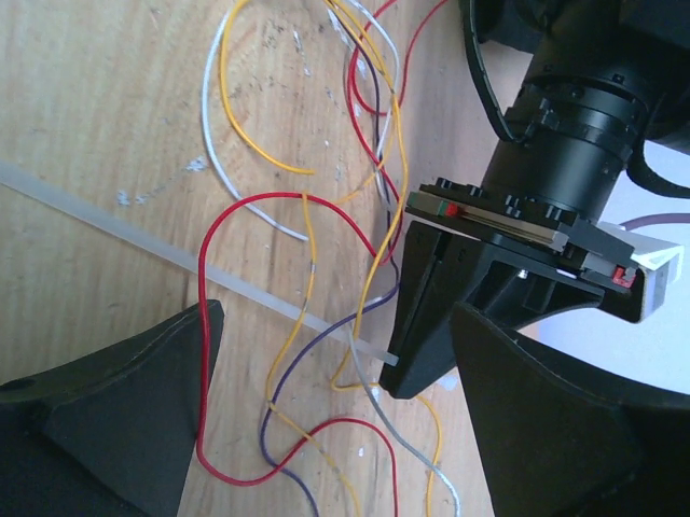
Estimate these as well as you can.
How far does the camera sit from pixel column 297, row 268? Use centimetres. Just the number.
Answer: 19.2
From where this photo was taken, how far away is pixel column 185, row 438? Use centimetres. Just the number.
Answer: 11.8
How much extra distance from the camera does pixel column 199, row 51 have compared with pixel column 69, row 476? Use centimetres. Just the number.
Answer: 7.7
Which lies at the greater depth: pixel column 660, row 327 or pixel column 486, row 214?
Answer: pixel column 660, row 327
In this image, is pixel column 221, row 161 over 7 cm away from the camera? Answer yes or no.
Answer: Yes.
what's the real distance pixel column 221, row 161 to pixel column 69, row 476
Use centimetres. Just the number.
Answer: 11.3
